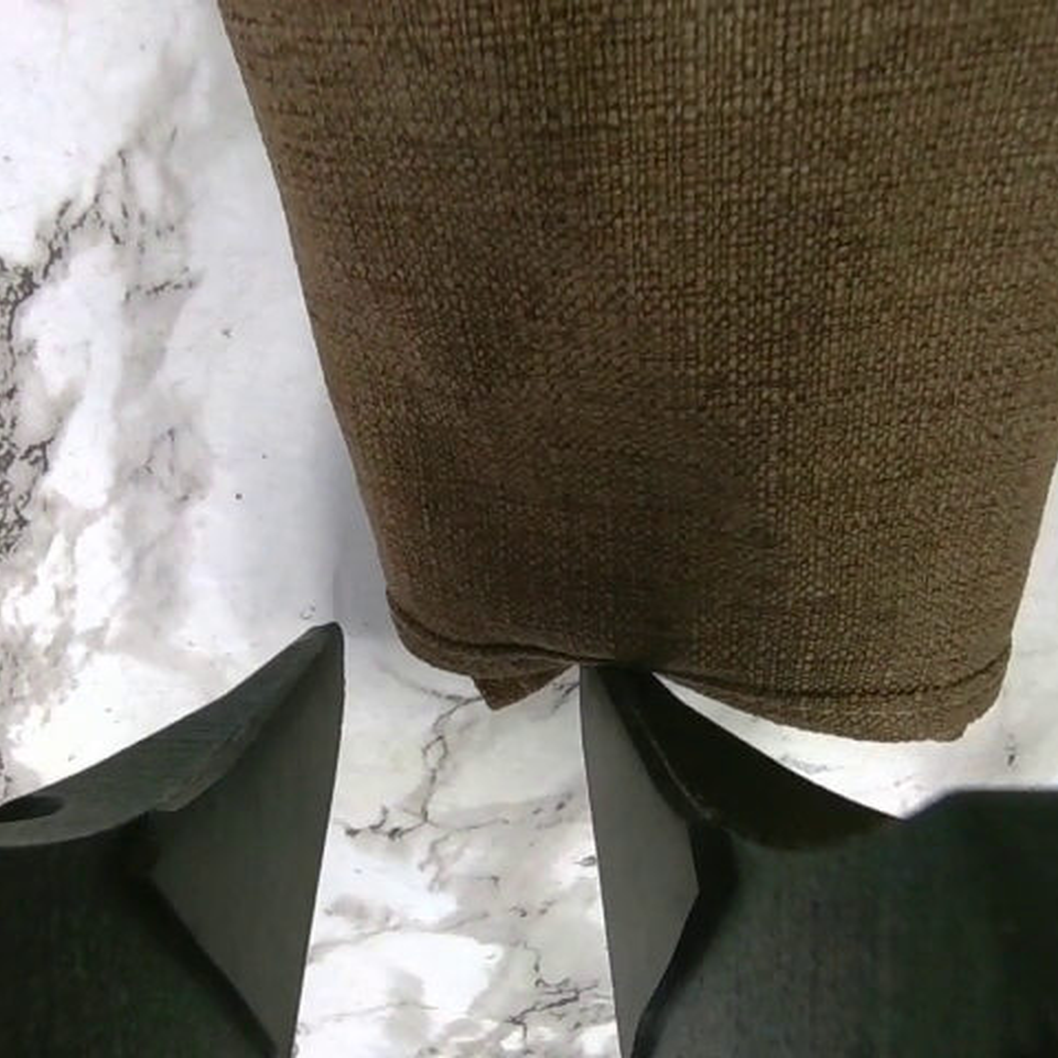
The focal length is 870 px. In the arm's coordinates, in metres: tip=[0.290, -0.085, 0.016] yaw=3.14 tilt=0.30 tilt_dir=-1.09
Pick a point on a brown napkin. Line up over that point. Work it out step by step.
Brown napkin: at (704, 298)
Going straight down, the gripper lands at: (459, 649)
Error right in the image ≈ 0.031 m
Error up in the image ≈ 0.071 m
Image right, in the arm's axes = (cos(yaw), sin(yaw)) = (cos(3.14), sin(3.14)) = (-1.000, 0.002)
Image up, in the arm's axes = (-sin(yaw), cos(yaw)) = (-0.002, -1.000)
Move = error right × image right + error up × image up = 0.031 × (-1.000, 0.002) + 0.071 × (-0.002, -1.000) = (-0.031, -0.071) m
Target = tip + move = (0.290, -0.085) + (-0.031, -0.071) = (0.259, -0.156) m
Length of the move = √((-0.031)² + (-0.071)²) = 0.077 m
Already lined up (within 0.02 m)? 0.077 ≥ 0.02, so no
